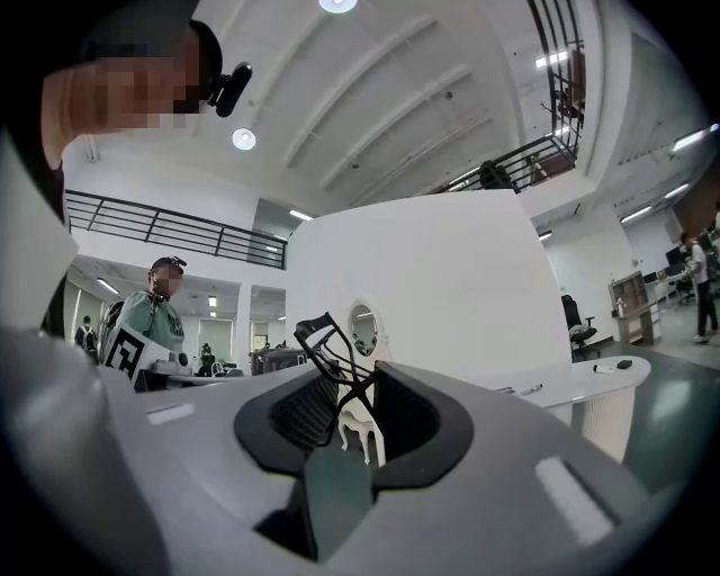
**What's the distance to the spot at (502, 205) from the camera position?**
0.98 m

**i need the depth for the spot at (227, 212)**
3.24 m

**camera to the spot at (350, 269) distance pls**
2.09 m

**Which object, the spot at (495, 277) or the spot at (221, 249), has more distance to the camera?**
the spot at (221, 249)

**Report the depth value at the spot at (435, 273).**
1.32 m

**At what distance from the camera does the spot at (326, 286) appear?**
2.41 m

